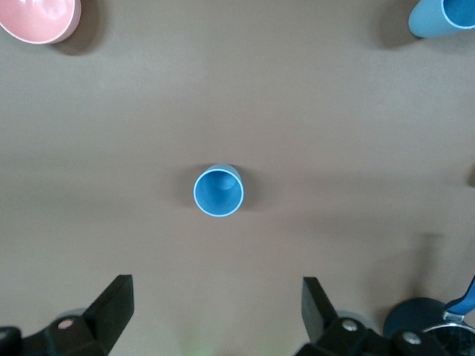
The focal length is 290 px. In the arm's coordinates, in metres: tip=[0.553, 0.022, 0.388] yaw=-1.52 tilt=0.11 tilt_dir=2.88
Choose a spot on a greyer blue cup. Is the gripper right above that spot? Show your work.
Greyer blue cup: pixel (218, 192)
Spot straight below the gripper: (237, 174)
Error right in the picture ≈ -0.037 m
Error up in the picture ≈ -0.047 m
Picture right, in the arm's axes = (cos(yaw), sin(yaw)) = (cos(-1.52), sin(-1.52)) = (0.051, -0.999)
Picture up, in the arm's axes = (-sin(yaw), cos(yaw)) = (0.999, 0.051)
Move = error right * picture right + error up * picture up = -0.037 * (0.051, -0.999) + (-0.047) * (0.999, 0.051) = (-0.049, 0.035) m
Target = tip + move = (0.553, 0.022) + (-0.049, 0.035) = (0.504, 0.057) m
Distance to move = sqrt((-0.049)^2 + 0.035^2) = 0.060 m
Lined up (within 0.02 m)? 0.060 >= 0.02, so no
